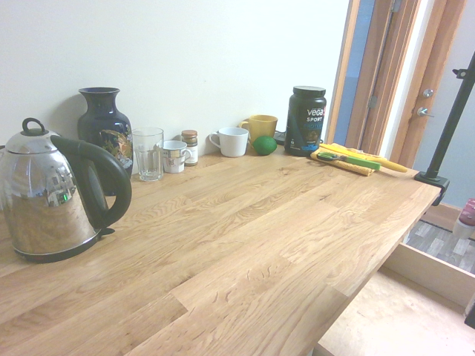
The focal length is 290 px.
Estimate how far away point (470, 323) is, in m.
0.450
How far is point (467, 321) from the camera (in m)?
0.452
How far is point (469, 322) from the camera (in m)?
0.451
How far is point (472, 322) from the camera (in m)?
0.447
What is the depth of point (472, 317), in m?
0.444
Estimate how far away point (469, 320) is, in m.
0.449
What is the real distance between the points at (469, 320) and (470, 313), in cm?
1.6
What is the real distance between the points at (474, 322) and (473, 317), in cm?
0.8
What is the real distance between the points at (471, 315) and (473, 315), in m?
0.002
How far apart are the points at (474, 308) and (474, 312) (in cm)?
0.9
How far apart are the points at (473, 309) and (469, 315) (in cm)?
1.5
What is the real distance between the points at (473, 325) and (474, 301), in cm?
4.9
